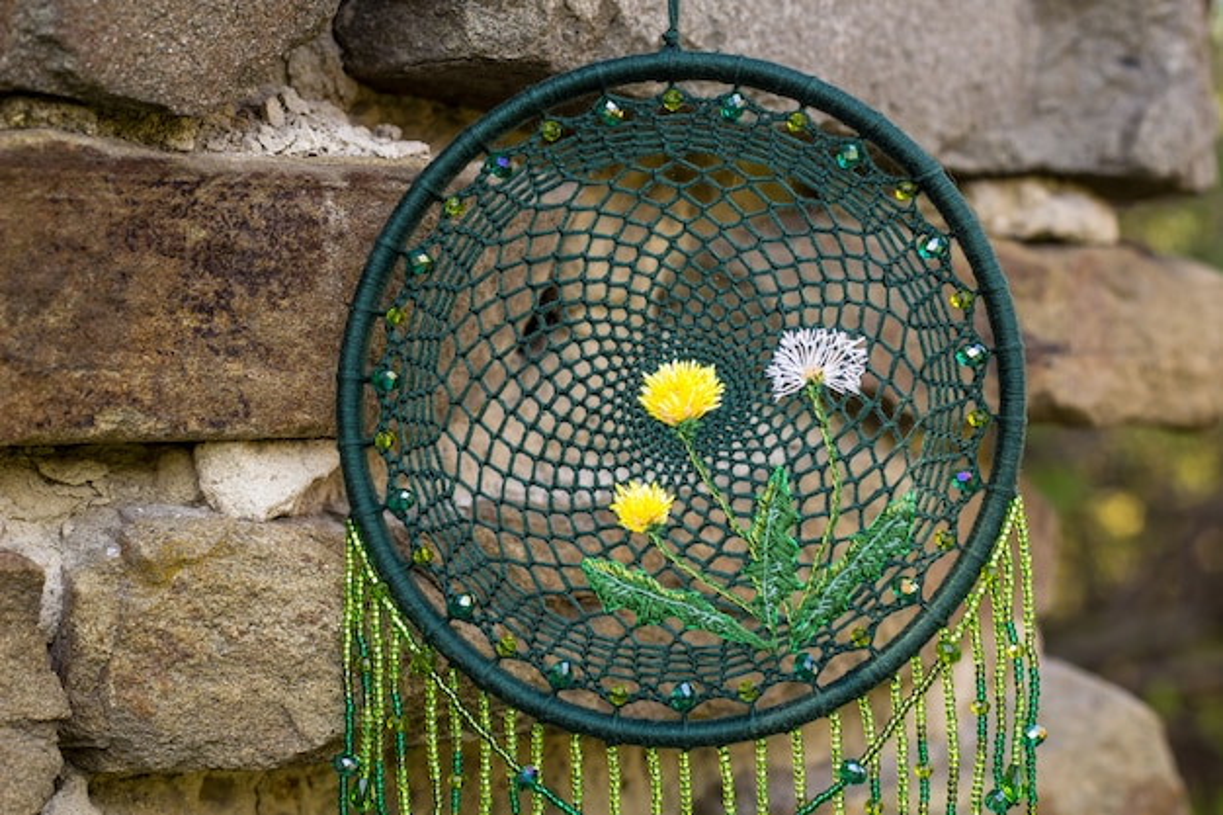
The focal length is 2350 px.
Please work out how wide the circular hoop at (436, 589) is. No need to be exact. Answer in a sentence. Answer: Width-wise, the circular hoop at (436, 589) comes in at 21 cm.
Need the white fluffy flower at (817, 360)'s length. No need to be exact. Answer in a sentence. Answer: Based on the photo, the length of the white fluffy flower at (817, 360) is estimated at 3 cm.
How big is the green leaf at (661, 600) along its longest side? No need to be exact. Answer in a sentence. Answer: The longest side of the green leaf at (661, 600) is approximately 6 cm.
